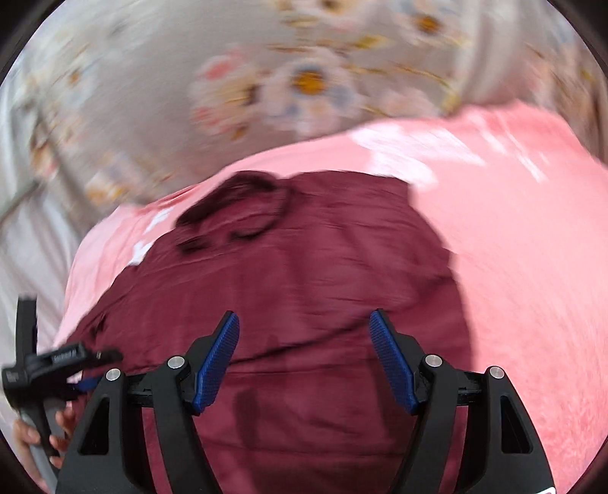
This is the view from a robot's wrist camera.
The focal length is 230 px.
**Find the distance between the point at x=371, y=263 and the camera. Use cm. Answer in a sentence.**
I'd say 20 cm.

**Camera-to-point at x=206, y=173 range (cm)? Answer in a sentence.**
The point at x=206, y=173 sits about 56 cm away.

**What's the camera depth reading for the point at x=284, y=278 (cm)? Answer in a sentence.**
It's 22 cm away.

